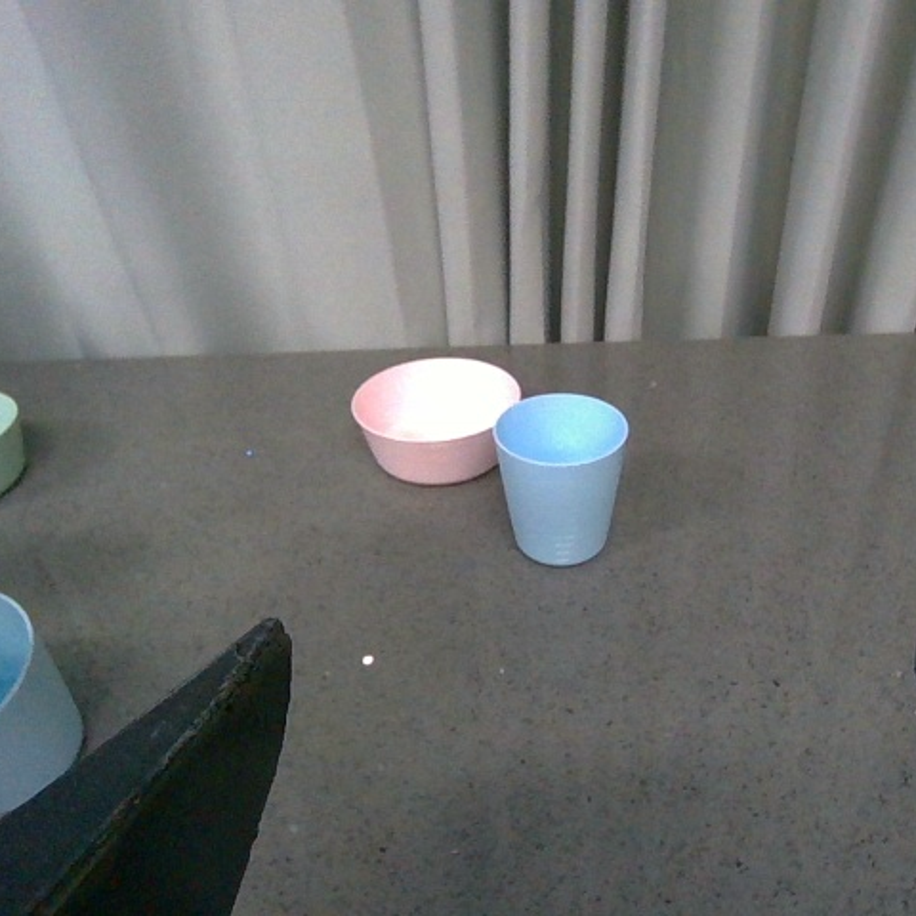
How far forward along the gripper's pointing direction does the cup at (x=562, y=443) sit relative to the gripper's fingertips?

0.337 metres

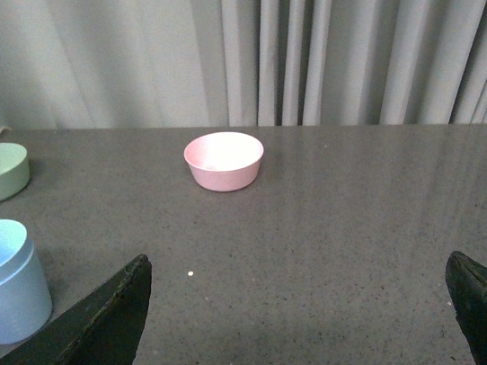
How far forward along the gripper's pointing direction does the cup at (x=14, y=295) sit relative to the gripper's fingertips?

0.139 metres

